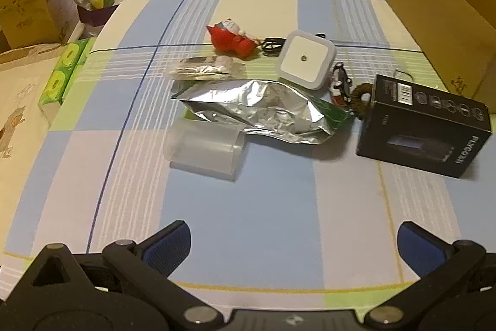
What's bigger in reality, the black FLYCO box at (413, 124) or the brown cardboard box at (493, 47)?
A. the black FLYCO box B. the brown cardboard box
Answer:
B.
The silver foil bag at (276, 109) won't move. To reach it, does the brown cardboard box at (493, 47) go up or down in the image?
A. down B. up
Answer:
A.
Hey, can you tell me if the silver foil bag at (276, 109) is wider than 9 centimetres?
A. Yes B. No
Answer:
B.
In the camera view, which way is the black FLYCO box at (413, 124) from the silver foil bag at (276, 109): left or right?
A. right B. left
Answer:
A.
is the brown cardboard box at (493, 47) down or up from the black FLYCO box at (413, 124) in the frame
A. down B. up
Answer:
B.
To get to the black FLYCO box at (413, 124) in this view, which way must the brown cardboard box at (493, 47) slide, left or right?
A. right B. left
Answer:
B.
